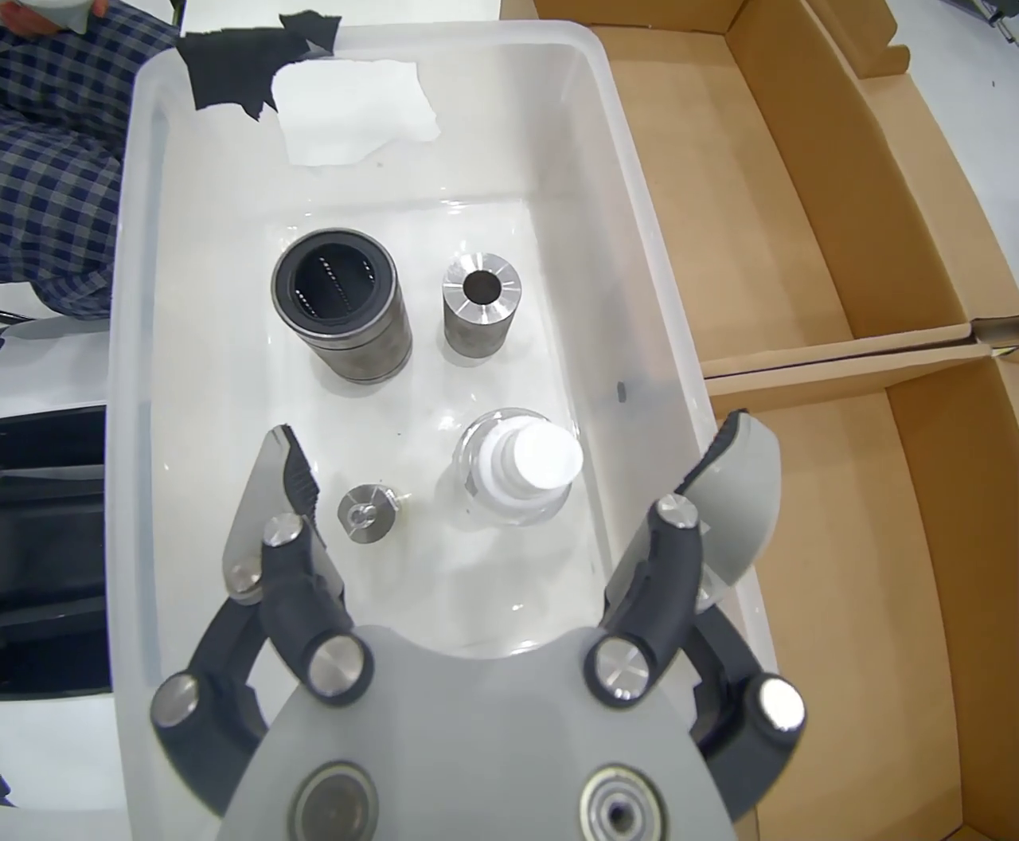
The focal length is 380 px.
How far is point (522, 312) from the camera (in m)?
0.237
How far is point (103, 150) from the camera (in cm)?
34.6
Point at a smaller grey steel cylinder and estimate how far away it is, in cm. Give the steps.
Pixel: (479, 284)
Edge pixels: (443, 305), (517, 305)
Size in pixels = 517 - 443 = 74 px
Real size ≈ 3.5 cm
Distance = focal length · real size / size in pixels = 380 · 3.5 / 74 = 18.0 cm
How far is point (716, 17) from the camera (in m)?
0.287
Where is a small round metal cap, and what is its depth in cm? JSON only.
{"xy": [175, 699], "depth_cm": 6.5}
